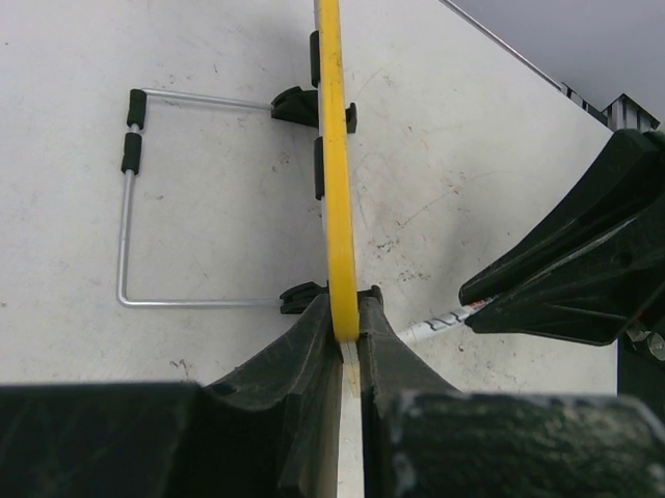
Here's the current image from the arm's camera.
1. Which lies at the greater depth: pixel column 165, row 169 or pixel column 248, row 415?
Pixel column 165, row 169
